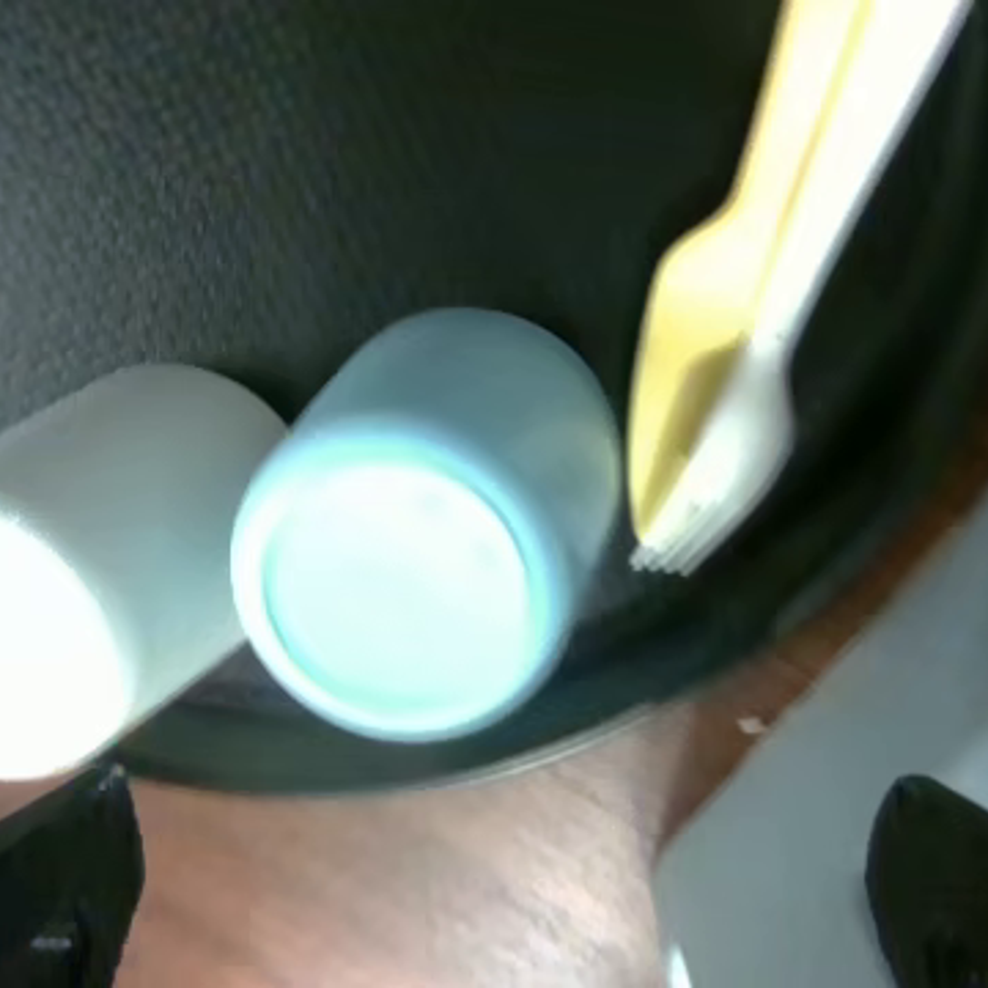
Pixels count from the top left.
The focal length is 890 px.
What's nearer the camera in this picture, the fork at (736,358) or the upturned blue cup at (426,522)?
The upturned blue cup.
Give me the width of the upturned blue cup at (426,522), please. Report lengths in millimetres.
55 millimetres.
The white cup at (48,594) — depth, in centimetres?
15.0 centimetres.
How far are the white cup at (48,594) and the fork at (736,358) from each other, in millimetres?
147 millimetres.
